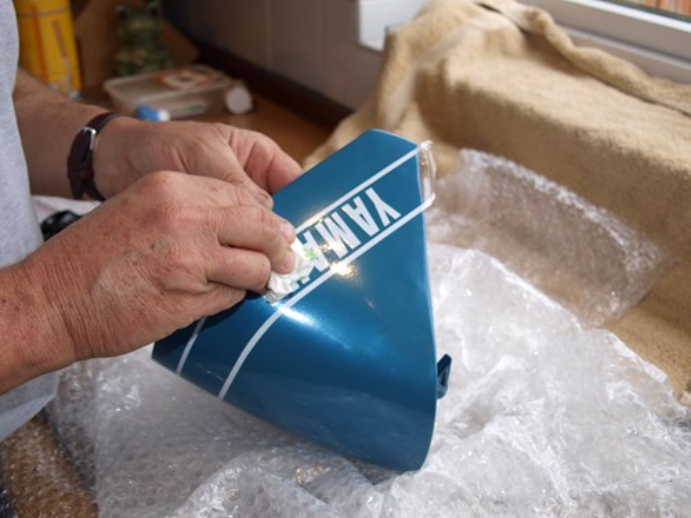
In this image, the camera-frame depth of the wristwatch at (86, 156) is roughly 93.1 cm.
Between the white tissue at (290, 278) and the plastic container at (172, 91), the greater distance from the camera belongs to the plastic container.
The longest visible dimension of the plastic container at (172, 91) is 16.9 cm.
